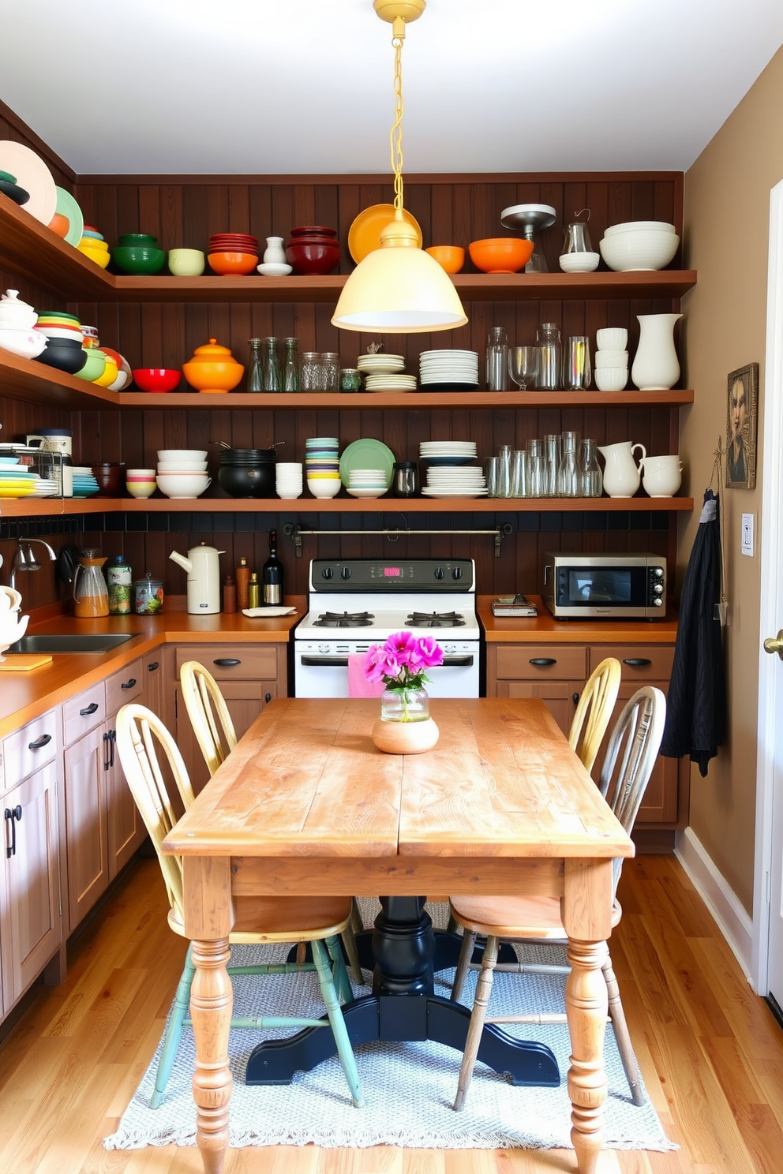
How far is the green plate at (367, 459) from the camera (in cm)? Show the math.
Opposite edges: (339, 462), (395, 462)
True size ≈ 23.4 cm
Size in pixels = 395 - 339 = 56 px
Focal length ≈ 1020 px
Depth = focal length * true size / size in pixels = 1020 * 23.4 / 56 = 426.2 cm
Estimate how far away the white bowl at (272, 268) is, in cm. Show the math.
Opposite edges: (256, 269), (292, 269)
True size ≈ 14.3 cm
Size in pixels = 292 - 256 = 36 px
Depth = focal length * true size / size in pixels = 1020 * 14.3 / 36 = 405.2 cm
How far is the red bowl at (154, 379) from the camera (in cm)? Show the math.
Opposite edges: (133, 378), (180, 378)
True size ≈ 19.4 cm
Size in pixels = 180 - 133 = 47 px
Depth = focal length * true size / size in pixels = 1020 * 19.4 / 47 = 421.0 cm
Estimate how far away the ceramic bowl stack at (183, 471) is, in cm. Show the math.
Opposite edges: (156, 478), (210, 478)
True size ≈ 22.4 cm
Size in pixels = 210 - 156 = 54 px
Depth = focal length * true size / size in pixels = 1020 * 22.4 / 54 = 423.1 cm
